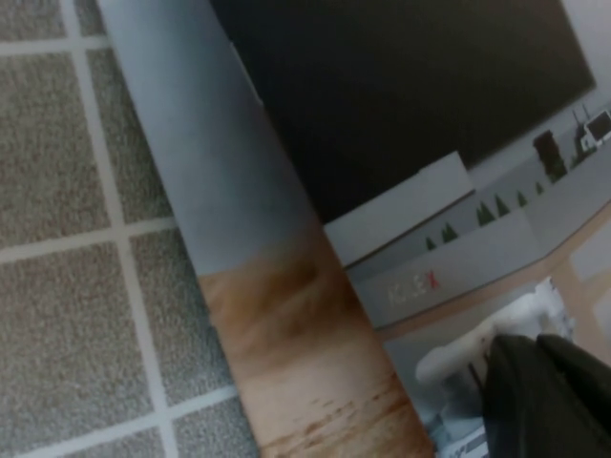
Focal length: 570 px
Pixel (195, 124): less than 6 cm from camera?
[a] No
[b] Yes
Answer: [a]
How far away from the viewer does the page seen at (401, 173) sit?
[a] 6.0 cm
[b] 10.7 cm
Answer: [b]
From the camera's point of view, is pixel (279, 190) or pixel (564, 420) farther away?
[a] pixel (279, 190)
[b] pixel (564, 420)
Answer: [a]
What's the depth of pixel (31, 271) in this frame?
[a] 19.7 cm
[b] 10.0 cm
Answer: [b]
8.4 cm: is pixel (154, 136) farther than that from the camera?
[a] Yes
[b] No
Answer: [a]
